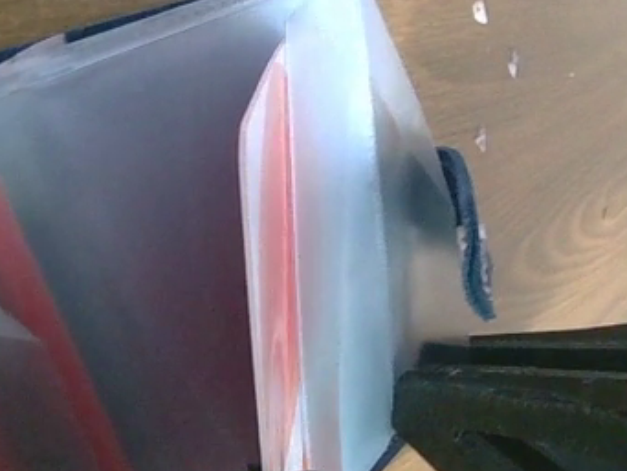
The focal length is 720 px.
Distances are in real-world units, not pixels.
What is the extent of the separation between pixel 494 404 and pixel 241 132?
0.225 ft

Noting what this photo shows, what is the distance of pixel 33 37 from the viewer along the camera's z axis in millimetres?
92

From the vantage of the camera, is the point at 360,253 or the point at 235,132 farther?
the point at 360,253

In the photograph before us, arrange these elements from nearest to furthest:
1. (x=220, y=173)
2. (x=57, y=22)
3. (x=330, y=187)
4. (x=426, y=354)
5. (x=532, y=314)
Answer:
1. (x=57, y=22)
2. (x=220, y=173)
3. (x=330, y=187)
4. (x=426, y=354)
5. (x=532, y=314)

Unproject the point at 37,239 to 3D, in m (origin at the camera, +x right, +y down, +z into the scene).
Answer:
(-0.036, 0.000, 0.091)

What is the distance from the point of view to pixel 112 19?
0.333 ft

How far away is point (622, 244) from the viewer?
0.283 m

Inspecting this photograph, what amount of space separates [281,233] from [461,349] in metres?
0.055

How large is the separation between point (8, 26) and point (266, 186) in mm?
50

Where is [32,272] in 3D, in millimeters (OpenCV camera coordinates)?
(-36, 5, 90)

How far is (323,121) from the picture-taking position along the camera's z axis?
0.446 feet

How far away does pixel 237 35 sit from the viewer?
4.68 inches

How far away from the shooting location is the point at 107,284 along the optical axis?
0.326 feet

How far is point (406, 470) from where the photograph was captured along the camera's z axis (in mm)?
170

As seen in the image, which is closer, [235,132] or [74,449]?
[74,449]

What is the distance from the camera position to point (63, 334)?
0.094 meters

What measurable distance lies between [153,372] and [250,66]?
0.053 metres

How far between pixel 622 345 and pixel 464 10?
0.088 m

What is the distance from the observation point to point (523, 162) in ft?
0.688

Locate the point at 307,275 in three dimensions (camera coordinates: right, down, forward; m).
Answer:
(-0.001, 0.008, 0.133)

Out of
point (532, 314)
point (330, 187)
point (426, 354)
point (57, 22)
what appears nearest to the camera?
point (57, 22)

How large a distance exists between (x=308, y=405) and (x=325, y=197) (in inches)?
1.56

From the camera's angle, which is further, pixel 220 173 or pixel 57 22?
pixel 220 173
